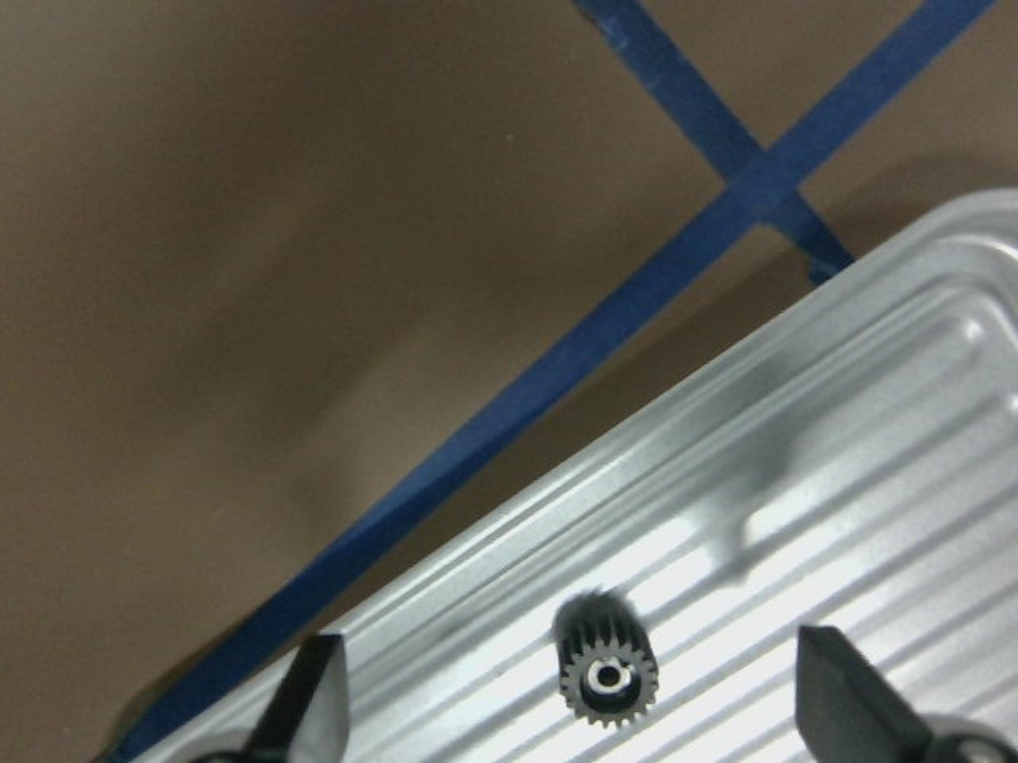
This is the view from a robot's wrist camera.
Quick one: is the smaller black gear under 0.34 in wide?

no

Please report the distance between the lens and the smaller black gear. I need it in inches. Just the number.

6.5

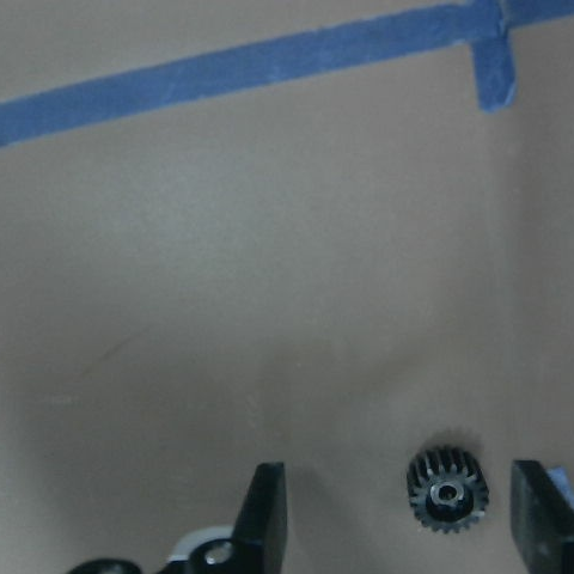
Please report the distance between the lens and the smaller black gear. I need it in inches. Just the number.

6.0

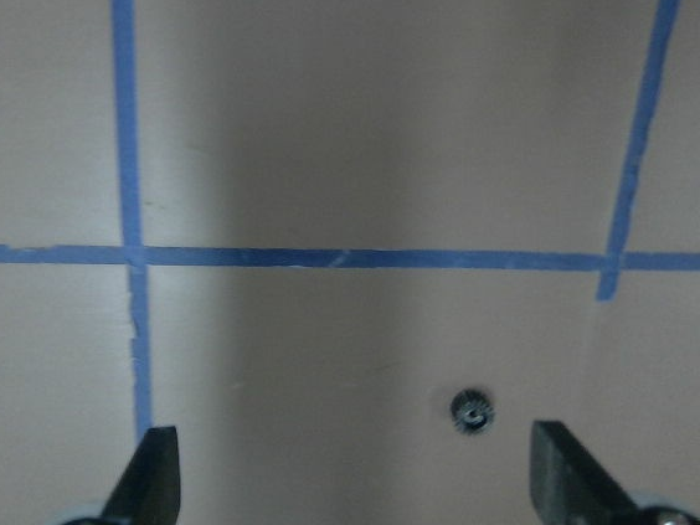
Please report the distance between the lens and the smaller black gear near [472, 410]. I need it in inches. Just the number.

12.5

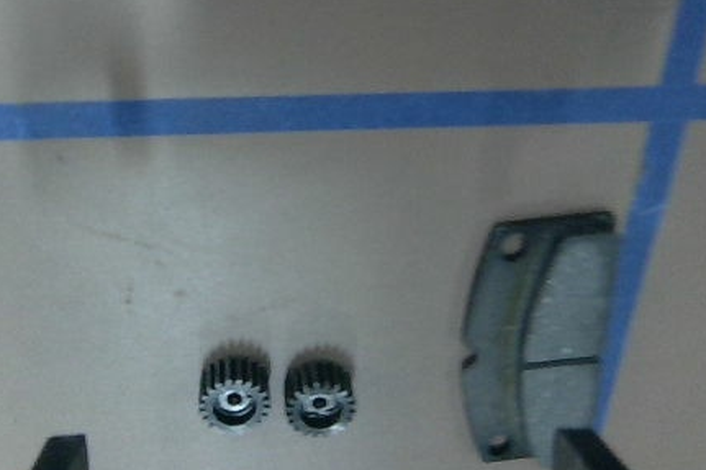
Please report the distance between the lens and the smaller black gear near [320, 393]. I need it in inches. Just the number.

8.8

